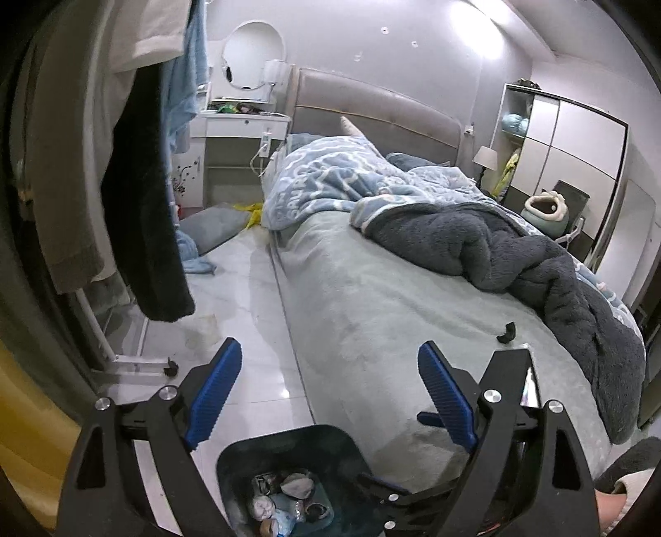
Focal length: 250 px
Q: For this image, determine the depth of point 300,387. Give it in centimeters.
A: about 69.4 cm
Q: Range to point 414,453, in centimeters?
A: about 23.2 cm
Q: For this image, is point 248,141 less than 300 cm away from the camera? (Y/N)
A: Y
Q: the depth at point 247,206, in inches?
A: about 64.8 in
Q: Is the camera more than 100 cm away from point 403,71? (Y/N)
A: Y
